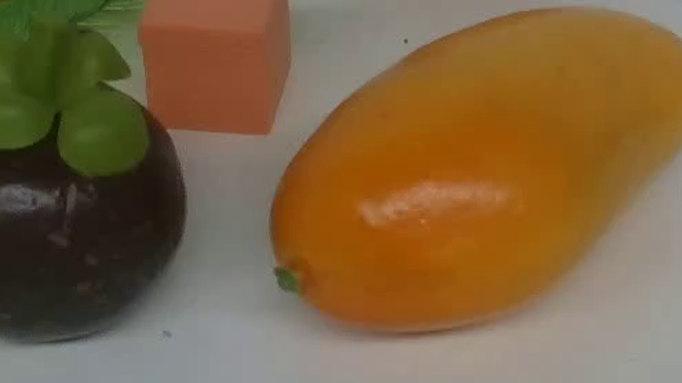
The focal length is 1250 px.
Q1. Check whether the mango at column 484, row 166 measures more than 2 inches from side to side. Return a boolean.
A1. true

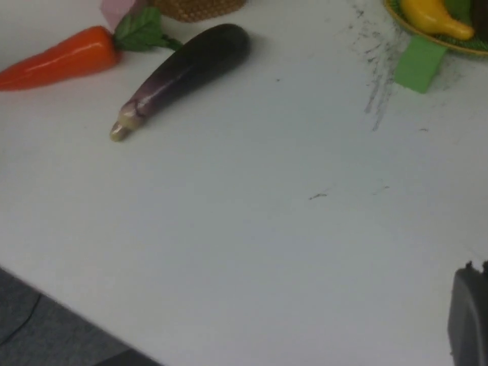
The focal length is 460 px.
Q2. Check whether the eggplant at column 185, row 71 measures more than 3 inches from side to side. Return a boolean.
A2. false

